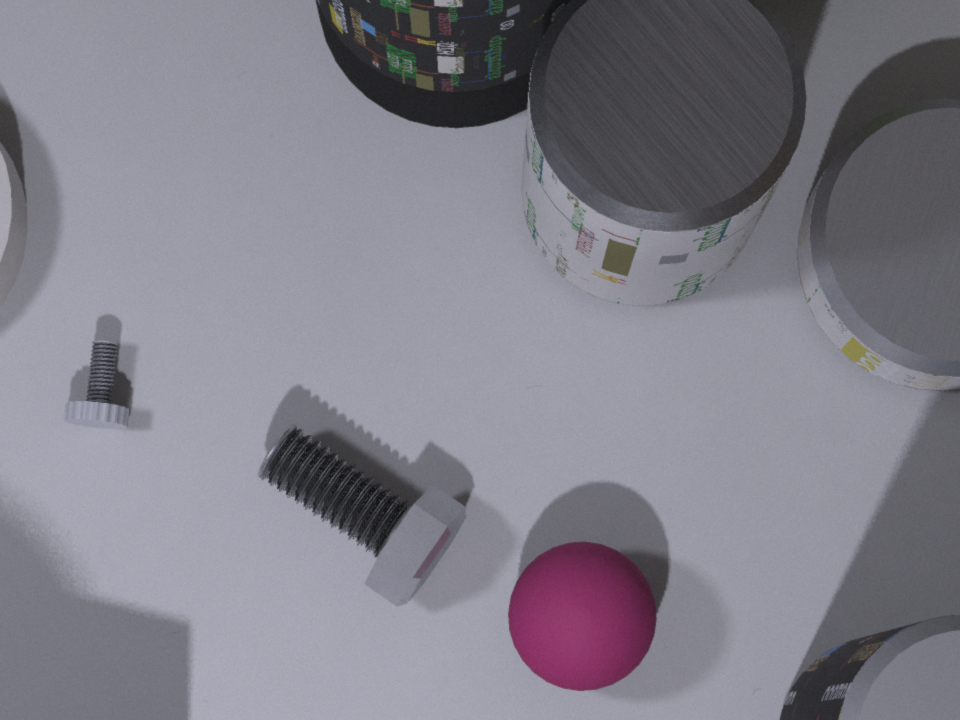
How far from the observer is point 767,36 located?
1.937 ft

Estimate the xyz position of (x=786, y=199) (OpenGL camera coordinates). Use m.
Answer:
(0.096, 0.050, -0.696)

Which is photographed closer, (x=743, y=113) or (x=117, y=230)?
(x=743, y=113)

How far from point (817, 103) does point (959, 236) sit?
0.234 feet

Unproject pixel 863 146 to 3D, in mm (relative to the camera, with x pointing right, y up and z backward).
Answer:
(114, 64, -663)

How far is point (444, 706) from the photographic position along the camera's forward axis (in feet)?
2.196

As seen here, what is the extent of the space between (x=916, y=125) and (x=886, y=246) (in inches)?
1.51

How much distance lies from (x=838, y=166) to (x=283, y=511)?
0.198 m

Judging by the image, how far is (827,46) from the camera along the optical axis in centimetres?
70.4

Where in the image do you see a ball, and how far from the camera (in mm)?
[582, 616], 630 mm

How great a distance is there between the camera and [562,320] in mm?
689

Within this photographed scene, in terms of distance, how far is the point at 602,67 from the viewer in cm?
58.9

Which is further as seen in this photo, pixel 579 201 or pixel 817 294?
pixel 817 294

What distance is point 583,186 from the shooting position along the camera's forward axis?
1.918ft

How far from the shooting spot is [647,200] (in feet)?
1.912

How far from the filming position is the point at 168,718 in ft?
2.193

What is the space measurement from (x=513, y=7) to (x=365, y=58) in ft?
0.249

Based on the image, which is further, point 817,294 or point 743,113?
point 817,294
